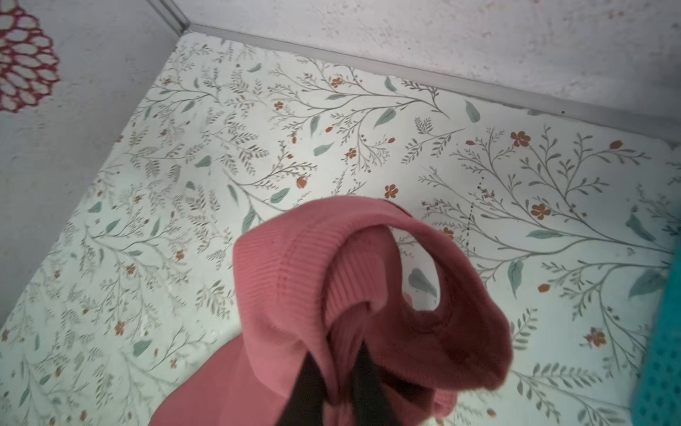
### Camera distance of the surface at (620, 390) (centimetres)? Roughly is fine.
approximately 19 centimetres

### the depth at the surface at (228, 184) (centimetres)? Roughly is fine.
approximately 35 centimetres

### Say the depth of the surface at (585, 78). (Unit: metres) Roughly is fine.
approximately 0.25 metres

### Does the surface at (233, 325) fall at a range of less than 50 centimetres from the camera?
yes

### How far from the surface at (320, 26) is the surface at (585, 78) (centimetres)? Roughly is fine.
approximately 33 centimetres

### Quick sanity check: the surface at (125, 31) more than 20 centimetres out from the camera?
yes

